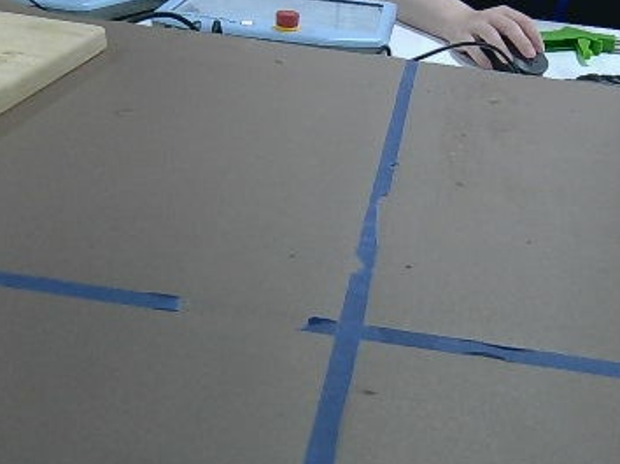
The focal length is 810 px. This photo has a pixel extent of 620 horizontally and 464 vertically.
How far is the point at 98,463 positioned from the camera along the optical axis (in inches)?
10.16

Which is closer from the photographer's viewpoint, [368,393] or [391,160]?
[368,393]

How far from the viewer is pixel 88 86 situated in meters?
0.56

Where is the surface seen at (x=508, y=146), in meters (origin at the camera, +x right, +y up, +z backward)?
(0.130, 0.056, -0.525)

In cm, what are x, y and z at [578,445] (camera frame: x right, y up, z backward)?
(9.4, -7.5, -27.7)

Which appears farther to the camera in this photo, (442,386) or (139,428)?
(442,386)

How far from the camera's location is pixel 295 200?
0.43 metres

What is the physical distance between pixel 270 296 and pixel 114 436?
0.329ft

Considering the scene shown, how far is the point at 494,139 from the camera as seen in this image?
0.54 meters

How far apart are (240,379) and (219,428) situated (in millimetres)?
27

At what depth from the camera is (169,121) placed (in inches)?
20.25

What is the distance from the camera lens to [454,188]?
0.46 meters

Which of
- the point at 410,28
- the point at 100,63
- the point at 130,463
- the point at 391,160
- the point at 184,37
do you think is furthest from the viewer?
the point at 410,28

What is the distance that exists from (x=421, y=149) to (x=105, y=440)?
0.30m

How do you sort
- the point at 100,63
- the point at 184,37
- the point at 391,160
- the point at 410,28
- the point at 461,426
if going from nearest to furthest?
the point at 461,426, the point at 391,160, the point at 100,63, the point at 184,37, the point at 410,28

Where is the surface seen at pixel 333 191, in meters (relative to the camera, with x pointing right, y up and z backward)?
(0.013, 0.022, -0.444)

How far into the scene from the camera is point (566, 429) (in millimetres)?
284

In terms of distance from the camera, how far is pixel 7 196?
411 mm

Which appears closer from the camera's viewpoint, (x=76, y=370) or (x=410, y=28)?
(x=76, y=370)

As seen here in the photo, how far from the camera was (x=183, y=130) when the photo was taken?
50.5 centimetres

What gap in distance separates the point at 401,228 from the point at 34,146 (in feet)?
0.70

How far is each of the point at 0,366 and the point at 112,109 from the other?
0.26 m

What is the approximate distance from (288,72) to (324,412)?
388mm
